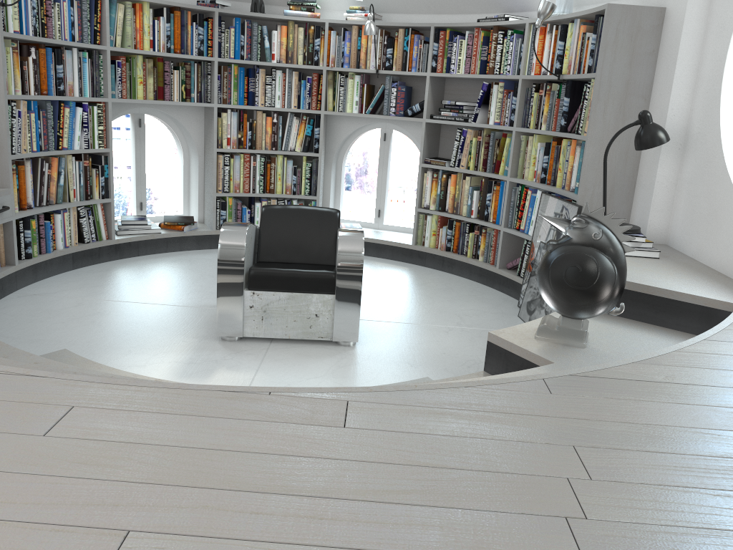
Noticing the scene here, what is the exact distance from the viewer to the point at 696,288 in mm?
2827

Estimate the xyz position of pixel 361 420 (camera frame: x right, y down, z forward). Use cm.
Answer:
(-1, 38, 147)

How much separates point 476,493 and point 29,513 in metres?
0.80

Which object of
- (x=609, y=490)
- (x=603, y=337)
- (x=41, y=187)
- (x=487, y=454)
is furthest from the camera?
(x=41, y=187)

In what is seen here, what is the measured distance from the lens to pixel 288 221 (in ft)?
13.3

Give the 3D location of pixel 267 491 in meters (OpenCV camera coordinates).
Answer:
(-0.18, 0.44, 1.18)

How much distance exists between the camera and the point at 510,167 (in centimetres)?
487

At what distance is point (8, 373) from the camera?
1.57m

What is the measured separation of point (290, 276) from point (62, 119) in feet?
7.39

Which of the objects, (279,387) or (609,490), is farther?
(279,387)

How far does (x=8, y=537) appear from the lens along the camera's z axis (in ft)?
3.34

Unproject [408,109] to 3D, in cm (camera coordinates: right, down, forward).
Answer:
(36, -127, 551)

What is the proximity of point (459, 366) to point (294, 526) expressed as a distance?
2.55m

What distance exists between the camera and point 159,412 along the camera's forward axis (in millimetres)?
1439

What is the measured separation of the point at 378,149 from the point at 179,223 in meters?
24.1

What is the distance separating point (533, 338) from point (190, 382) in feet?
5.47

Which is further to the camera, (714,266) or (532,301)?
(532,301)

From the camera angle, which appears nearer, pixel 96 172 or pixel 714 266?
pixel 714 266

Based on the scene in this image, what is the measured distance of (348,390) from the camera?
5.28 feet

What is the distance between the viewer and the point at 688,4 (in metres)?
3.47

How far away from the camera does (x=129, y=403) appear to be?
1.47 metres

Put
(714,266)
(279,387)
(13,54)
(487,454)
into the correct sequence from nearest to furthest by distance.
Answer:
(487,454)
(279,387)
(714,266)
(13,54)

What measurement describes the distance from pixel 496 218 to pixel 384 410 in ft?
12.3
